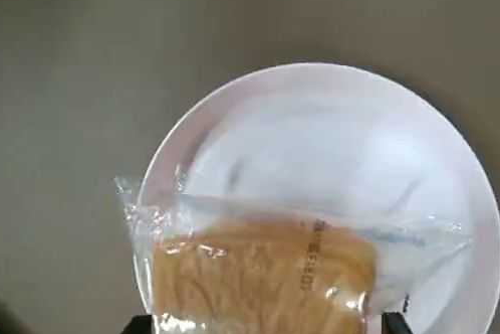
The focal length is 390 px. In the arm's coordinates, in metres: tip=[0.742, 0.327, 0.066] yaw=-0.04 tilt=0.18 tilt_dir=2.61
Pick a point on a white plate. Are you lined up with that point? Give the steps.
White plate: pixel (398, 152)
Where the gripper would land: (272, 316)
Error right in the image ~ 0.053 m
Error up in the image ~ 0.066 m
Image right, in the arm's axes = (cos(yaw), sin(yaw)) = (cos(-0.04), sin(-0.04)) = (0.999, -0.040)
Image up, in the arm's axes = (-sin(yaw), cos(yaw)) = (0.040, 0.999)
Move = error right * image right + error up * image up = 0.053 * (0.999, -0.040) + 0.066 * (0.040, 0.999) = (0.056, 0.064) m
New position = tip + move = (0.742, 0.327) + (0.056, 0.064) = (0.798, 0.391) m
Distance to move = sqrt(0.056**2 + 0.064**2) = 0.085 m
Lined up (within 0.02 m)? 0.085 >= 0.02, so no
